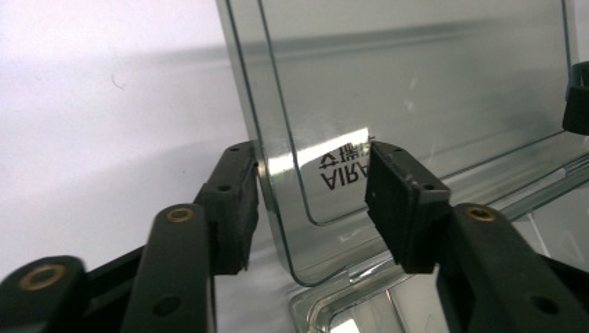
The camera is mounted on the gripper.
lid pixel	(418, 90)
